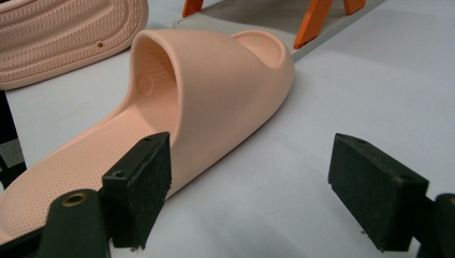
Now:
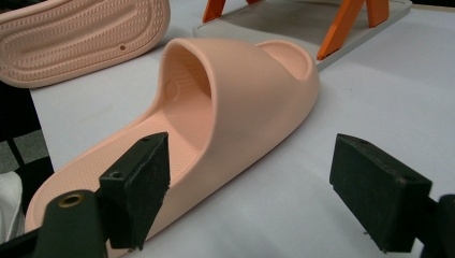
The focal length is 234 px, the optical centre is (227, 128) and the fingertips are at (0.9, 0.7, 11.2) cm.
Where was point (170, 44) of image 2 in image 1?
[137, 37]
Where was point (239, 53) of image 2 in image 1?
[208, 43]
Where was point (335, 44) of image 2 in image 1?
[311, 32]
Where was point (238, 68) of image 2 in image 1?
[206, 58]
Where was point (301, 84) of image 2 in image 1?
[273, 72]
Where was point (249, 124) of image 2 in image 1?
[219, 113]
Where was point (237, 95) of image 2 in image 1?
[205, 85]
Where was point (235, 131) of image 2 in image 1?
[204, 121]
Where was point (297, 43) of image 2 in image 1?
[272, 32]
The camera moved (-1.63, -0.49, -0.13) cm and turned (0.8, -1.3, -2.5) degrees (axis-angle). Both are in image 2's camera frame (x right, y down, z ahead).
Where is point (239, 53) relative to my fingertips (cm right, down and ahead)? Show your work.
Match in image 1: (208, 43)
Lens distortion: small
With the camera's turn undone = (208, 43) rotated by (-0.8, 1.3, 2.5) degrees = (217, 46)
Shift in x = 217 − 239 = -22 px
Pixels from centre = 217 − 227 = -10 px
Depth = (focal length × move right − pixels from centre × move ahead) / shift = (234 × (-1.63) − (-10) × (-0.13)) / (-22) = (-381.42 − 1.3) / (-22) = -382.72 / (-22) = 17.4 cm
Right of the camera = (x − centre x) × depth / focal length = (239 − 227) × 17.4 / 234 = 0.9 cm
Down from the camera = (y − centre y) × depth / focal length = (53 − 128) × 17.4 / 234 = -5.6 cm
From the fingertips = (right, down, depth) − fingertips = (0.9, -5.6, 17.4) − (0.9, 0.7, 11.2) = (0.0, -6.3, 6.2) cm
Between the fingers? no
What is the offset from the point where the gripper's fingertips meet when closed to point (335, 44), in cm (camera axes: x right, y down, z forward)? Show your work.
Match in image 1: (311, 32)
Lens distortion: small
With the camera's turn undone = (311, 32) rotated by (-0.8, 1.3, 2.5) degrees = (321, 39)
Shift in x = 321 − 335 = -14 px
Pixels from centre = 321 − 227 = 94 px
Depth = (focal length × move right − pixels from centre × move ahead) / shift = (234 × (-1.63) − 94 × (-0.13)) / (-14) = (-381.42 − (-12.22)) / (-14) = -369.2 / (-14) = 26.4 cm
Right of the camera ≈ 12.3 cm
Down from the camera ≈ -9.6 cm
From the fingertips = (right, down, depth) − fingertips = (12.3, -9.6, 26.4) − (0.9, 0.7, 11.2) = (11.4, -10.3, 15.2) cm
Between the fingers? no
